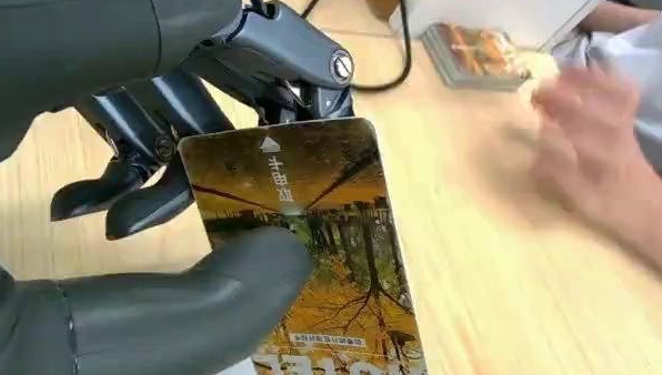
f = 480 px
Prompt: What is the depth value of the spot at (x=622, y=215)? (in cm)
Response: 33.7 centimetres

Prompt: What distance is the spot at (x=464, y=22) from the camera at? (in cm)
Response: 40.3 centimetres

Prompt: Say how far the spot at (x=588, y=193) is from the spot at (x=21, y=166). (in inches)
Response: 13.1 inches

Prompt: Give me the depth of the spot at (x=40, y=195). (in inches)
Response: 8.2 inches

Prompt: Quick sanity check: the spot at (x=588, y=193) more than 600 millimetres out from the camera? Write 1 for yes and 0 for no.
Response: 0

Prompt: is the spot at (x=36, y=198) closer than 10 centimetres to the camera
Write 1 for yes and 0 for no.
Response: 0

